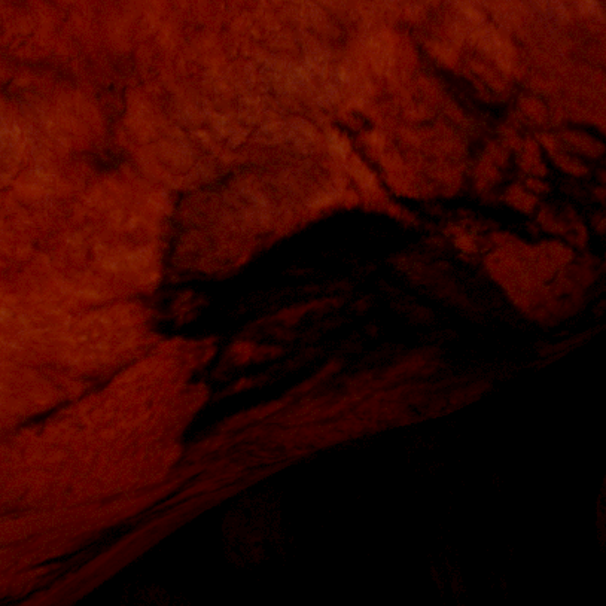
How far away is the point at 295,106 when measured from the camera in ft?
7.18

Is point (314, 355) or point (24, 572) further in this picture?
point (24, 572)

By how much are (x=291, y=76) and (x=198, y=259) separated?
962 millimetres

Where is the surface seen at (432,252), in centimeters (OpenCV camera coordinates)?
(87, -34, 307)

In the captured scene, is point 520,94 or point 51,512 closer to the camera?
point 520,94

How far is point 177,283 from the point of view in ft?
7.88

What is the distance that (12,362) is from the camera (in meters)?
2.24

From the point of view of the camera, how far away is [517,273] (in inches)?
134

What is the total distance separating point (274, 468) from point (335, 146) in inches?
143

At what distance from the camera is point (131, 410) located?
273cm

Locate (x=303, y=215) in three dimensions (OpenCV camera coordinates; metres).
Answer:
(0.01, -0.48, 2.54)

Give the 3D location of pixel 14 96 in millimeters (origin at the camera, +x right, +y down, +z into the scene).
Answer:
(-930, -681, 1627)

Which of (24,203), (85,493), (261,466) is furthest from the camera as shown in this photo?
(261,466)

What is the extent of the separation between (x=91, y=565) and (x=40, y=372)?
7.87 feet

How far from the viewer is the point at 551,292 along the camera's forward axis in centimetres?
357

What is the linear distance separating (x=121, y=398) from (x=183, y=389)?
0.34 metres

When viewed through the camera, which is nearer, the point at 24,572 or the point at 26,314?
the point at 26,314

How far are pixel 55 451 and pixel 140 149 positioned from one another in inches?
65.4

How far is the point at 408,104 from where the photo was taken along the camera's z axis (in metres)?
2.47

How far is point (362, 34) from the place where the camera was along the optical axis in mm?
2144

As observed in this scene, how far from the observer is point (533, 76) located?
8.67 feet

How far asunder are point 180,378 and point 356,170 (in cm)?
152

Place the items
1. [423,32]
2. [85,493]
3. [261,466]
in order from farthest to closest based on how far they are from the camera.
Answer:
[261,466] → [85,493] → [423,32]
